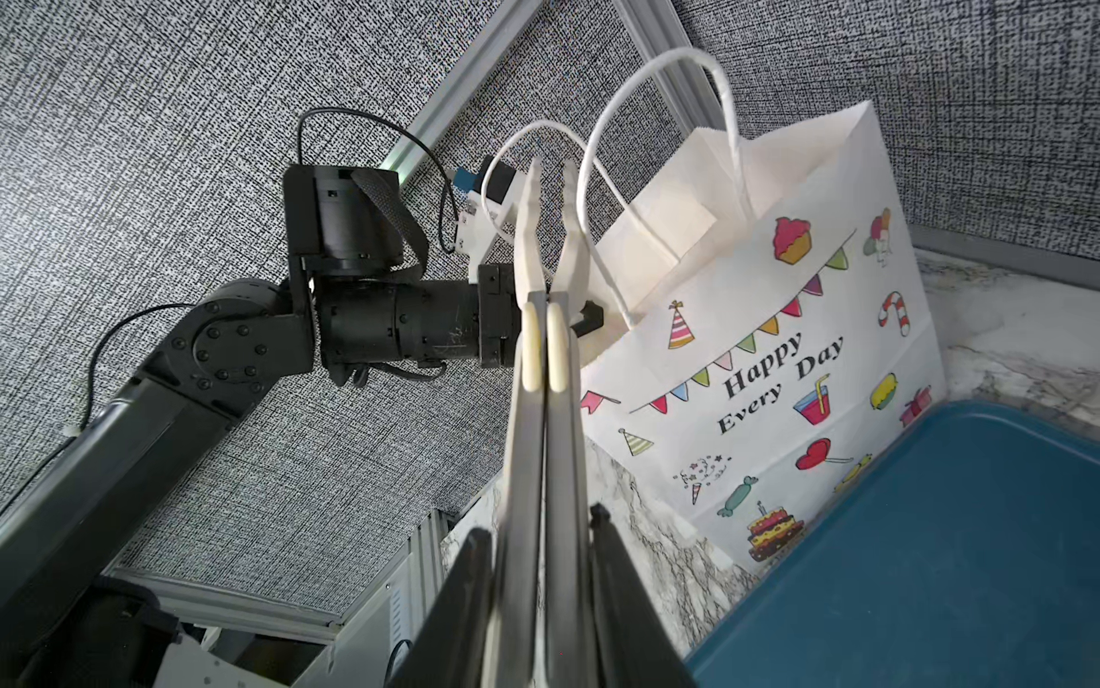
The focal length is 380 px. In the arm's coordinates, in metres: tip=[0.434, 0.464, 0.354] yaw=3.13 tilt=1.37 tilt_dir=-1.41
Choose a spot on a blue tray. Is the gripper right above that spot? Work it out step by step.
Blue tray: at (941, 583)
Going straight down, the gripper lands: below the picture
Offset right in the picture ≈ 0.086 m
Offset up in the picture ≈ 0.054 m
Picture right, in the arm's axes = (cos(yaw), sin(yaw)) = (cos(3.13), sin(3.13)) = (-1.000, 0.012)
Picture up, in the arm's axes = (-sin(yaw), cos(yaw)) = (-0.012, -1.000)
Move = offset right × picture right + offset up × picture up = 0.086 × (-1.000, 0.012) + 0.054 × (-0.012, -1.000) = (-0.087, -0.053) m
Goal = tip + move = (0.434, 0.464) + (-0.087, -0.053) = (0.347, 0.411) m
Distance to move = √((-0.087)² + (-0.053)²) = 0.102 m
Lined up (within 0.02 m)? 0.102 ≥ 0.02, so no
